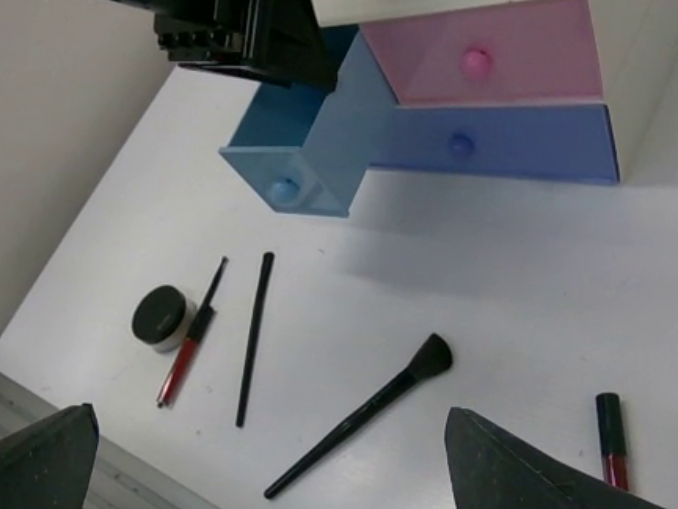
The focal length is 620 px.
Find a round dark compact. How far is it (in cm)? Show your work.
Pixel: (164, 314)
Edges: (149, 345), (176, 290)
Apparent size = sqrt((176 - 149)^2 + (345 - 290)^2) = 61 px
True size ≈ 6.0 cm
Depth = focal length * true size / apparent size = 620 * 6.0 / 61 = 61.0 cm
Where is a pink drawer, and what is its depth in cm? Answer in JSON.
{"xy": [520, 52], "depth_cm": 37.1}
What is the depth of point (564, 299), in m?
0.42
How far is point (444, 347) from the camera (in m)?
0.44
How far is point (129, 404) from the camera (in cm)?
60.3
